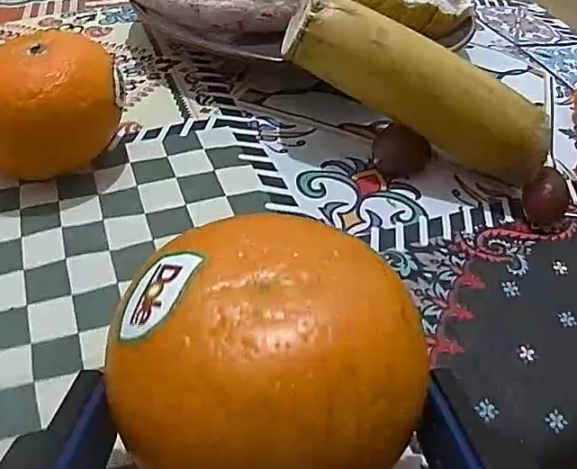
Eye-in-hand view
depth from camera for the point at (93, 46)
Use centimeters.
19.2 cm
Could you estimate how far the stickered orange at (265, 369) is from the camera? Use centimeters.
8.8 cm
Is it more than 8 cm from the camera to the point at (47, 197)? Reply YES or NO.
YES
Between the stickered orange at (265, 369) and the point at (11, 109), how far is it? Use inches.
5.4 in
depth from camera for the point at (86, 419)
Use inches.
3.7 in
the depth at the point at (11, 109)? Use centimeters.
16.8 cm
